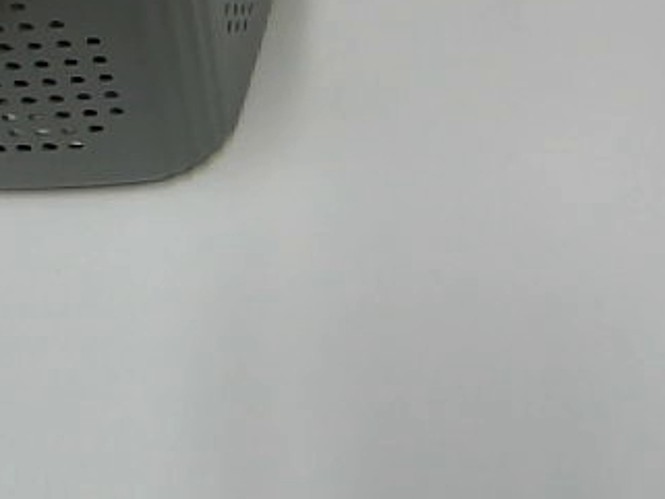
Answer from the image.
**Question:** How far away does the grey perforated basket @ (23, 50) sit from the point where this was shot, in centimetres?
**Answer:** 35.4 cm.

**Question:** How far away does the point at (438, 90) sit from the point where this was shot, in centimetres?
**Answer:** 46.2 cm.

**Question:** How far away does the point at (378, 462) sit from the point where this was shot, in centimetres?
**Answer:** 37.5 cm.

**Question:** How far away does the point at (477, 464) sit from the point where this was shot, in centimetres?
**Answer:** 37.3 cm.

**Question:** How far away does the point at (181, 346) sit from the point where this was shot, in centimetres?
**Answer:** 40.0 cm.

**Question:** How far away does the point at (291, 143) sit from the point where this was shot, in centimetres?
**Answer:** 44.9 cm.

